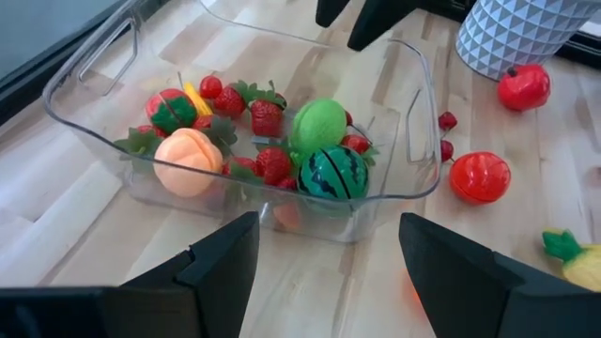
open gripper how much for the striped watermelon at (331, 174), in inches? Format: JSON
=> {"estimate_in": 2.2}
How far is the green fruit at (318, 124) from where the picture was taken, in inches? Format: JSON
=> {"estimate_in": 11.2}
